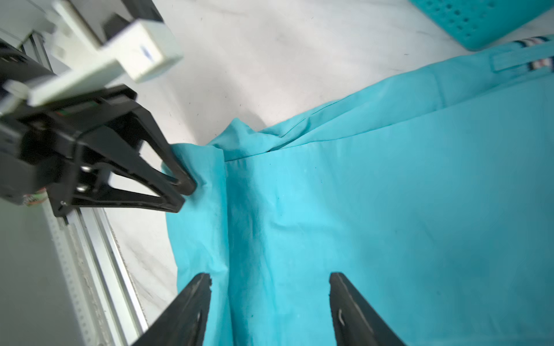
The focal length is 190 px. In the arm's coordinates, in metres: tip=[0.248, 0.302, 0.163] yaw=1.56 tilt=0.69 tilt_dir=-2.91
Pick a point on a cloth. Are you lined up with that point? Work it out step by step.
Cloth: pixel (397, 188)
Spot straight below the gripper: (294, 246)
Error right in the picture ~ 0.105 m
Error up in the picture ~ 0.057 m
Picture right, in the arm's axes = (cos(yaw), sin(yaw)) = (cos(1.56), sin(1.56)) = (0.011, 1.000)
Picture up, in the arm's axes = (-sin(yaw), cos(yaw)) = (-1.000, 0.011)
Move = error right * picture right + error up * picture up = 0.105 * (0.011, 1.000) + 0.057 * (-1.000, 0.011) = (-0.056, 0.106) m
New position = tip + move = (0.248, 0.302) + (-0.056, 0.106) = (0.192, 0.408) m
Length of the move = sqrt((-0.056)**2 + 0.106**2) = 0.120 m
Lined up (within 0.02 m)? 0.120 >= 0.02, so no
